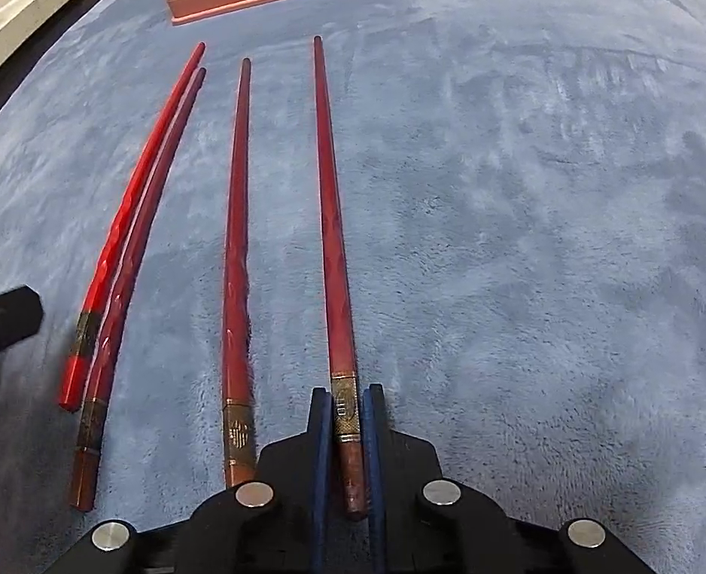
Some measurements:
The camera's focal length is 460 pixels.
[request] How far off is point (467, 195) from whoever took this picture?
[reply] 15.7 cm
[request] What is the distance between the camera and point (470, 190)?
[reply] 15.8 cm
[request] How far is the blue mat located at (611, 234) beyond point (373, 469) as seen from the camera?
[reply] 4.7 cm
